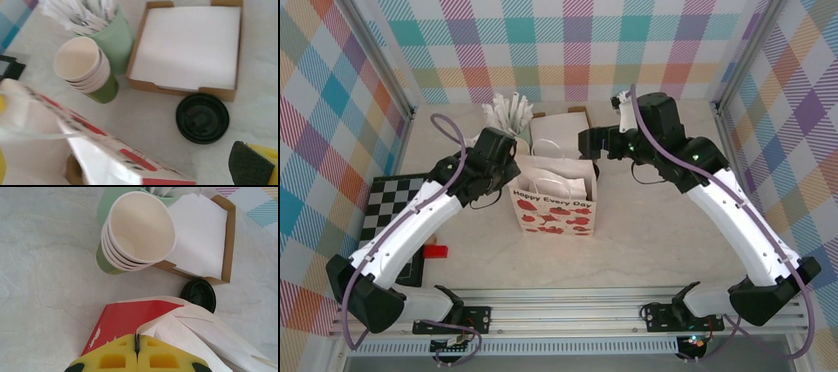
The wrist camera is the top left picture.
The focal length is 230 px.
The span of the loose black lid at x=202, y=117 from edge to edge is 9.0 cm.
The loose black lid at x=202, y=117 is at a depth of 41.7 cm.
